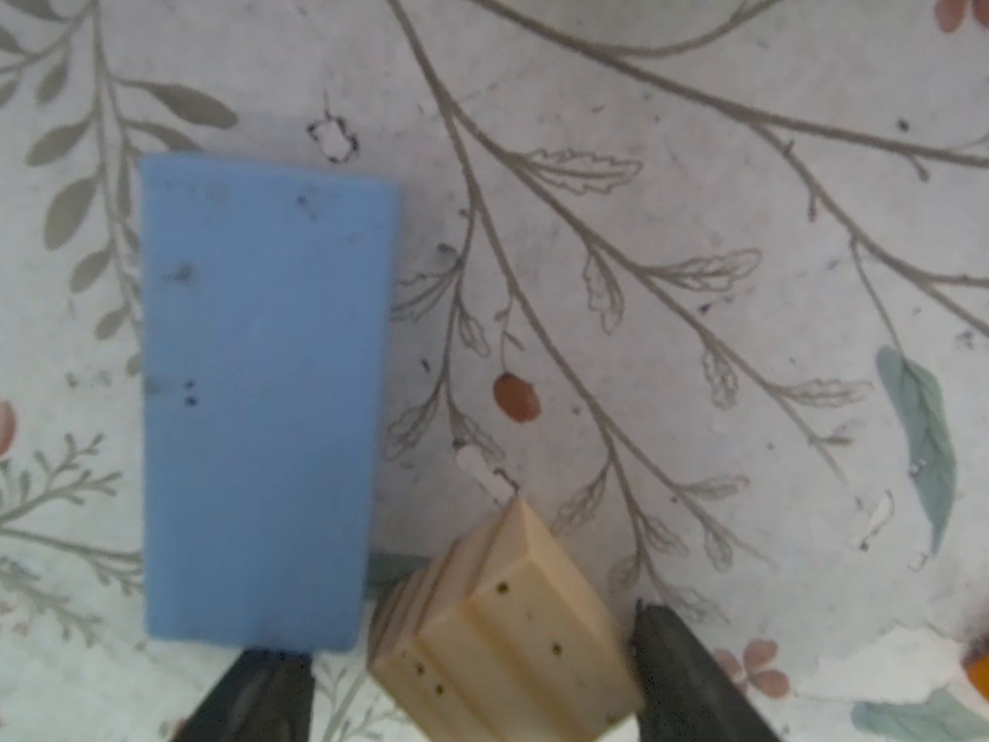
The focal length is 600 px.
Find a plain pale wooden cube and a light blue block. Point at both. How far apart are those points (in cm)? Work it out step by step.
Plain pale wooden cube: pixel (495, 636), depth ~ 8.0 cm
Light blue block: pixel (223, 522), depth ~ 7.7 cm
Gap in the image plane ~ 3.8 cm
Depth gap = 8.0 - 7.7 = 0.3 cm
Straight-line distance = sqrt(gap in the image plane**2 + depth gap**2) = sqrt(3.8**2 + 0.3**2) = 3.8 cm
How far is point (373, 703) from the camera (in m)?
0.101
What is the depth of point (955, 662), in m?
0.102
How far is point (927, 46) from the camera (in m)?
0.080
